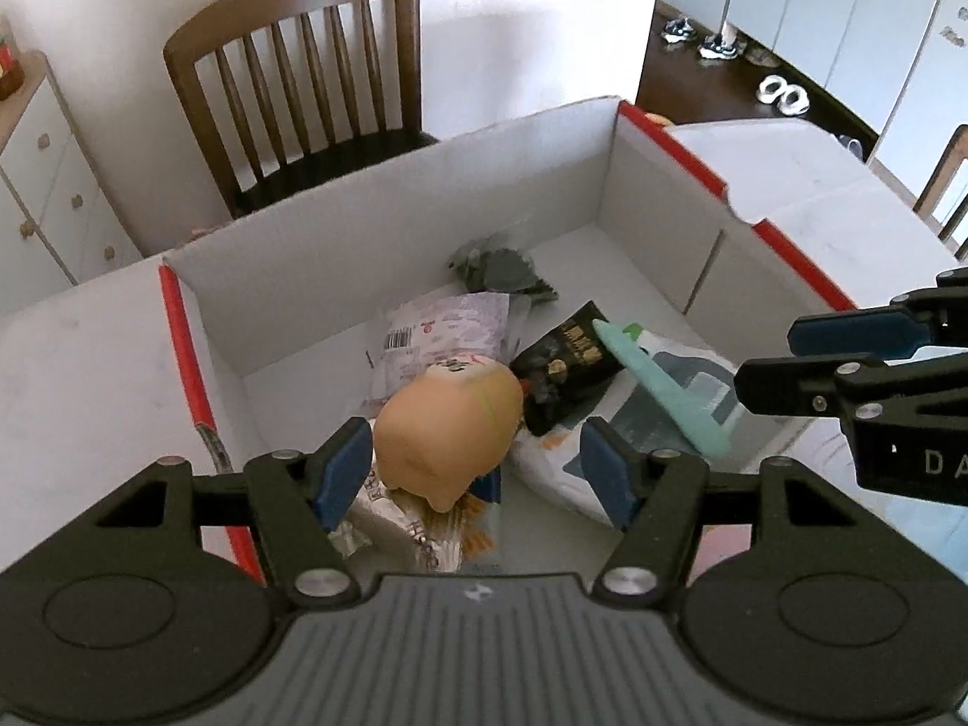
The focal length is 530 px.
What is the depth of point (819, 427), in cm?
28.2
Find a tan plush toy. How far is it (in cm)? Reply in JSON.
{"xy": [449, 428], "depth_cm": 18.9}
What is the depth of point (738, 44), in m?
2.194
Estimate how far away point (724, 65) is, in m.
2.200
